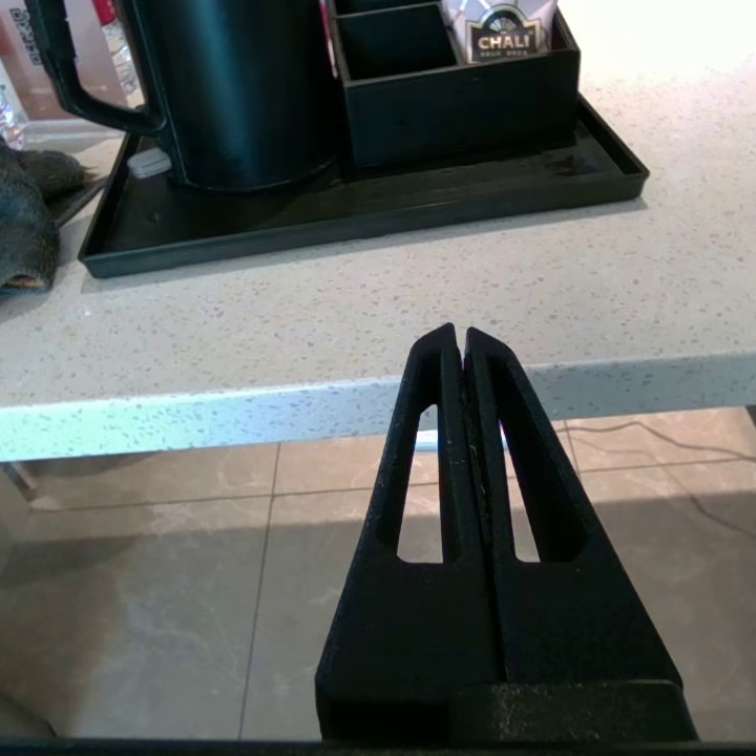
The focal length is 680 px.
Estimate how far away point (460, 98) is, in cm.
46.8
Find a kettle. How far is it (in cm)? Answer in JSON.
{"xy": [239, 113], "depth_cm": 44.4}
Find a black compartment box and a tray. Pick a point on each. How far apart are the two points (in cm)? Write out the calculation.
Black compartment box: at (436, 106), depth ≈ 47.0 cm
Tray: at (165, 227), depth ≈ 45.8 cm
Offset across the image ≈ 20.2 cm
Depth offset = 47.0 - 45.8 = 1.2 cm
Distance = √(offset across the image² + depth offset²) = √(20.2² + 1.2²) = 20.2 cm
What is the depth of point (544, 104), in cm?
47.9
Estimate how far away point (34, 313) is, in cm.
40.5
